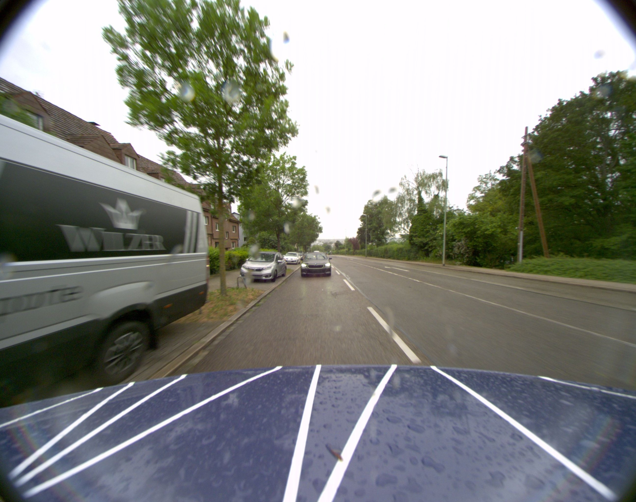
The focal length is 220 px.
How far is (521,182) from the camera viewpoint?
1789 centimetres

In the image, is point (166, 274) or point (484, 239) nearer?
point (166, 274)

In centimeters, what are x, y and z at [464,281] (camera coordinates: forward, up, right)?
(1175, -149, 765)

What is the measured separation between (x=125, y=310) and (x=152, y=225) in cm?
116

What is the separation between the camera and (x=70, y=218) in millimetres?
2116

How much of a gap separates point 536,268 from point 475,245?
584 cm

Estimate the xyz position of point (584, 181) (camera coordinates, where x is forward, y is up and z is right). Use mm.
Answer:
(16159, 5222, 19180)

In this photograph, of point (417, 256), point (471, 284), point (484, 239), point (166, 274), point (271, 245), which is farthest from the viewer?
point (271, 245)

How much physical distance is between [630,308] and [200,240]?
1139 cm

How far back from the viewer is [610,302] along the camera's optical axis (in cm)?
706

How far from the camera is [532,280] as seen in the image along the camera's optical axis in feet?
39.4

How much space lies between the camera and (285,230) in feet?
50.5

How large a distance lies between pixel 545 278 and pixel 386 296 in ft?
35.5

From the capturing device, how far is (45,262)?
6.18ft

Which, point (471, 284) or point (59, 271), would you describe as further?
point (471, 284)

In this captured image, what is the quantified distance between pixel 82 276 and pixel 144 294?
840 mm

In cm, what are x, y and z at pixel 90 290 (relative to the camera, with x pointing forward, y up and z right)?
(223, -37, -228)

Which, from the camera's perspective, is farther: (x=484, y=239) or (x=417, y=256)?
(x=417, y=256)

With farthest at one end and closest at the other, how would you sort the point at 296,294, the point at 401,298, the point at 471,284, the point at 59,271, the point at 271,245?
1. the point at 271,245
2. the point at 471,284
3. the point at 296,294
4. the point at 401,298
5. the point at 59,271

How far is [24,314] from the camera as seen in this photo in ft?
5.71

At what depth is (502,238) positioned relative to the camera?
695 inches

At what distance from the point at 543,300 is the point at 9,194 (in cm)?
1141

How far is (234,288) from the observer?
32.3 ft
